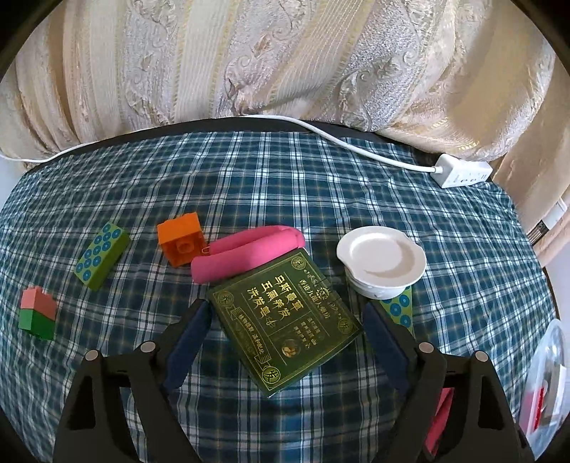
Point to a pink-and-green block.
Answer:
(37, 313)

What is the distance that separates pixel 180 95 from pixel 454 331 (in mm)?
437

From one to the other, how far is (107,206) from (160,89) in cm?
19.6

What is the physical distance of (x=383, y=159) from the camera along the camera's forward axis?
241 mm

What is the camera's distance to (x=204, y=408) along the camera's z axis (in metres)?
0.098

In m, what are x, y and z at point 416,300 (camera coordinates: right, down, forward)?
(0.107, 0.048, 0.153)

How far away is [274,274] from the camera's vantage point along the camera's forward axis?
0.405 ft

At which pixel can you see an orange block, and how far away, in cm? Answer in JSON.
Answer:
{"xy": [182, 237], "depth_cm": 13.5}

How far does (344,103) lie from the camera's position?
0.800 feet

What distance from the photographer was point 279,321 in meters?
0.108

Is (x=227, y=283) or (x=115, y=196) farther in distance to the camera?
(x=115, y=196)

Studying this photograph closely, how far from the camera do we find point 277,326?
10.6 cm

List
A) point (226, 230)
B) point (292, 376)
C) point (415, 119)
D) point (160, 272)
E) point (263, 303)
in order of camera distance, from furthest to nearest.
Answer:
point (415, 119) > point (226, 230) > point (160, 272) > point (263, 303) > point (292, 376)

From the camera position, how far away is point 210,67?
21.2cm

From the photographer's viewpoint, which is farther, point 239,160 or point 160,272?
point 239,160

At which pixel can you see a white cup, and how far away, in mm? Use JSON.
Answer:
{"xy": [381, 264], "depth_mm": 139}

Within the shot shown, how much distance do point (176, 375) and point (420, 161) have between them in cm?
38.1

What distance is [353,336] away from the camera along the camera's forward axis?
0.106 m

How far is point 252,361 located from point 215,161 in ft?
0.682

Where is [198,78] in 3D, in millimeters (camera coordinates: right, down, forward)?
(-121, -227, 224)
